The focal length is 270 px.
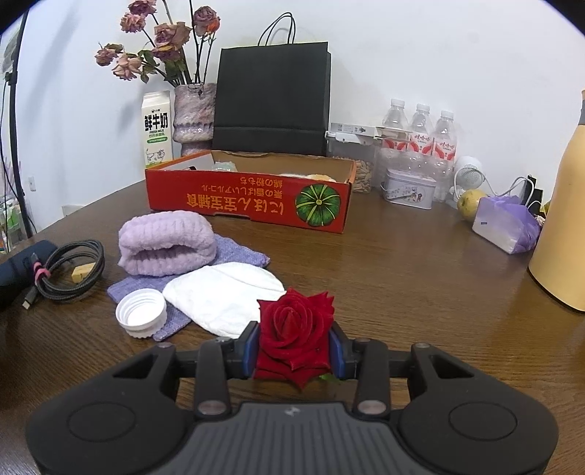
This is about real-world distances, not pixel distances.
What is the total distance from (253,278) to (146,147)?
539mm

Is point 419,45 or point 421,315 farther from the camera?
point 419,45

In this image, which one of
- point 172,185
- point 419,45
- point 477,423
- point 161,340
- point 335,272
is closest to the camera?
point 477,423

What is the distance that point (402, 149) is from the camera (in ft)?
1.757

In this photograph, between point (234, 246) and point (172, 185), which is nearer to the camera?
point (234, 246)

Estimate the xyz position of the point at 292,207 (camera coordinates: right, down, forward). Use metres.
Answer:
(-0.002, -0.074, 0.355)

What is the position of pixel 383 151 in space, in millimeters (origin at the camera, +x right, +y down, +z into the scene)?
(196, -246, 536)

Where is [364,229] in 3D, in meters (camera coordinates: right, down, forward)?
(0.102, -0.049, 0.382)

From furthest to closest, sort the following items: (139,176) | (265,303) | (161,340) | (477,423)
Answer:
1. (139,176)
2. (161,340)
3. (265,303)
4. (477,423)

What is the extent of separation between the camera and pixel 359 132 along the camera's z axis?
18.82 inches

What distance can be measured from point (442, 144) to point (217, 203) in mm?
501

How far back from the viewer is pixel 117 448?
3.5cm

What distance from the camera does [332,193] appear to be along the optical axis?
33.2 cm

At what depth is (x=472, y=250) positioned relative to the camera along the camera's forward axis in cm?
35.0

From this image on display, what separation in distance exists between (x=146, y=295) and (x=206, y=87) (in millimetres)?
543

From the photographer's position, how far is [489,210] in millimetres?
376

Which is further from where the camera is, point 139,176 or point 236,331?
point 139,176

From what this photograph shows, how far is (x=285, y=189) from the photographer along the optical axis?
344 mm

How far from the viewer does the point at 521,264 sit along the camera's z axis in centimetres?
32.1

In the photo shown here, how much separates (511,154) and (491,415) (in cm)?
75.4

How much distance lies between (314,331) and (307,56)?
0.543 m

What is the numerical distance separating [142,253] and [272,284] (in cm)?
12.6

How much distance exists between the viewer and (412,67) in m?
0.471
